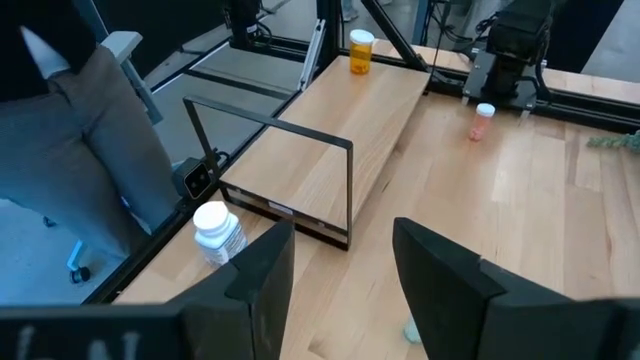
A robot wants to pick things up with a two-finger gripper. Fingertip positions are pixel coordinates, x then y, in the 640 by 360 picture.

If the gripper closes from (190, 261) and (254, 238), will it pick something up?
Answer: No

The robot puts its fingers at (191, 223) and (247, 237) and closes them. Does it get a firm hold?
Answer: Yes

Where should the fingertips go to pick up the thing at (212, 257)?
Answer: [[188, 246], [247, 217]]

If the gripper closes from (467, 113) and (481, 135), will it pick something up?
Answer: Yes

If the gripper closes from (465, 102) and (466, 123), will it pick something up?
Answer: No

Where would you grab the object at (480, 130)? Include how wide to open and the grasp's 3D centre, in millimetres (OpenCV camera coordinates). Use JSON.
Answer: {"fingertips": [[466, 119], [494, 127]], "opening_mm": 46, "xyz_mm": [271, -91, 539]}

